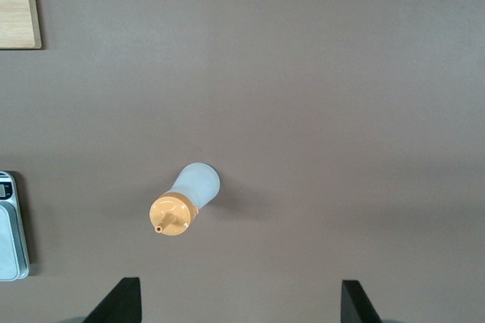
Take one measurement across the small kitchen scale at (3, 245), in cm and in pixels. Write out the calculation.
True size ≈ 19.6 cm
Edge pixels: (5, 172), (5, 280)
Size in the image = 280 − 172 = 108 px
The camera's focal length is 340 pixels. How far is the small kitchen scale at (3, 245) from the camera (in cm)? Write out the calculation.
Depth = focal length × true size ÷ size in the image = 340 × 19.6 ÷ 108 = 61.7 cm
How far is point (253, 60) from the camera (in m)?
0.53
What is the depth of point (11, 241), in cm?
58.8
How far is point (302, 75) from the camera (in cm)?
53.3
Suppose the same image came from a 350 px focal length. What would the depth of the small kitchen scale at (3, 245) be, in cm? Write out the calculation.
Depth = focal length × true size ÷ size in the image = 350 × 19.6 ÷ 108 = 63.5 cm
